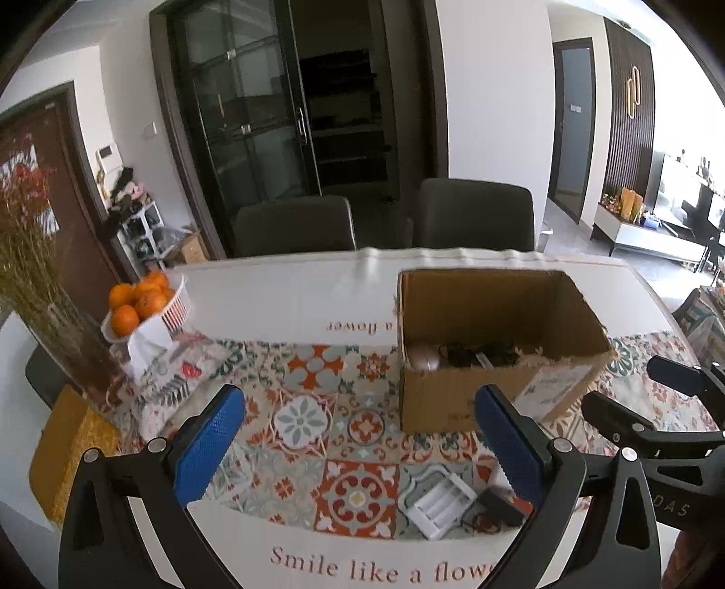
- What distance is the white battery charger at column 442, row 501 from the camera at, in millimetres?
- It's about 253 mm away.
- Which has the larger depth value, the black plug at column 499, row 505 or the point at column 572, row 432?
- The more distant is the point at column 572, row 432.
- Answer this for the image: the point at column 421, row 473 closer to the camera than the point at column 160, row 219?
- Yep
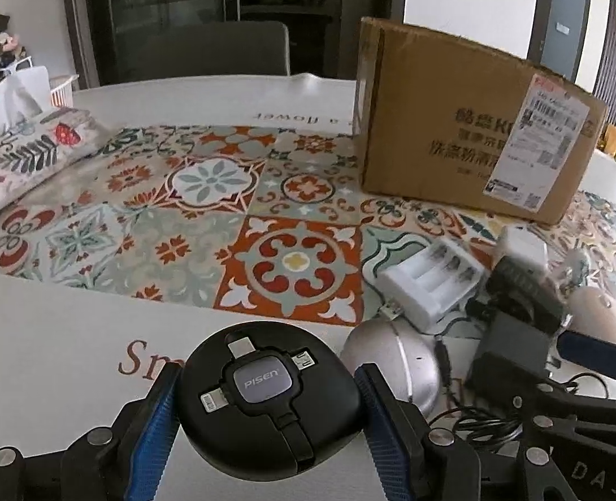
- What distance is the patterned tablecloth at column 183, row 215 from the camera at, in millimetres?
- It's about 280 mm away.
- Which has the larger depth value, the white basket at column 59, row 87 or the floral tissue pouch at column 31, row 152?
- The more distant is the white basket.
- Answer this for the image: the point at column 520, row 113 closer to the camera than the point at column 33, row 441?
- Nope
